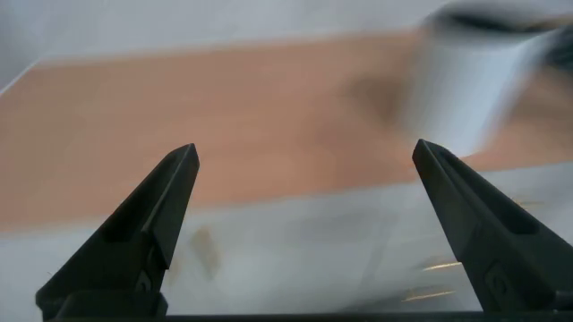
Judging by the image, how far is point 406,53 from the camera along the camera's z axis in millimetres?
831

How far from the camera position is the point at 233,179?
0.471 meters

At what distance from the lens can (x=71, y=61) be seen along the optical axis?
833 millimetres

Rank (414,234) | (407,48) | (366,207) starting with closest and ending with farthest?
(366,207) < (414,234) < (407,48)

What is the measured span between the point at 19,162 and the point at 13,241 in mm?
165

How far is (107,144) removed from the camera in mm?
545

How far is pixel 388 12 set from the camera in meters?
0.897

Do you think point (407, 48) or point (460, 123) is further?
point (407, 48)

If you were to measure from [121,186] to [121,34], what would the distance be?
0.575 m

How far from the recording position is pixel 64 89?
708mm

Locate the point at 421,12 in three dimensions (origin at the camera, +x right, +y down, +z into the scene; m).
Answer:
(0.431, -0.487, 0.915)

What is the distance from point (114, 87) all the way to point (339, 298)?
0.916m

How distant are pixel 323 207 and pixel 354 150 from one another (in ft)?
0.385

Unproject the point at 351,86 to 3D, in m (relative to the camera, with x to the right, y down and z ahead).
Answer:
(0.155, -0.188, 0.692)

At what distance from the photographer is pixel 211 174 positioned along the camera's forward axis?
477 mm

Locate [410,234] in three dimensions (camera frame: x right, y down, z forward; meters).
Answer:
(0.295, 0.168, 0.685)

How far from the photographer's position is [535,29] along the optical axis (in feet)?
1.251

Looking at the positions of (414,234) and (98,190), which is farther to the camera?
(414,234)

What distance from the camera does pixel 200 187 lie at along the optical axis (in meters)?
0.458

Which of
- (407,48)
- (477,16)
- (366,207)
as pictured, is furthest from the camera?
(407,48)

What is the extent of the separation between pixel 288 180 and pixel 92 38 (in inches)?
29.82

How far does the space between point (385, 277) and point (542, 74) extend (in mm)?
698
